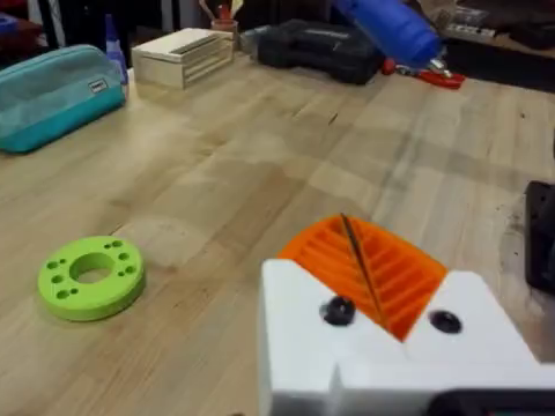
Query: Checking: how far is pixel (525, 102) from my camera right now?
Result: 79.7 cm
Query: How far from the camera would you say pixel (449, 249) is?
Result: 44.9 cm
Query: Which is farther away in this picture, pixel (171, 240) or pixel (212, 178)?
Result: pixel (212, 178)
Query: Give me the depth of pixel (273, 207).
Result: 48.2 cm
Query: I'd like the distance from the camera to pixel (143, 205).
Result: 46.6 cm
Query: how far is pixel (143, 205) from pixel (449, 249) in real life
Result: 33.0 cm
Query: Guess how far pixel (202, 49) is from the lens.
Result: 79.4 cm
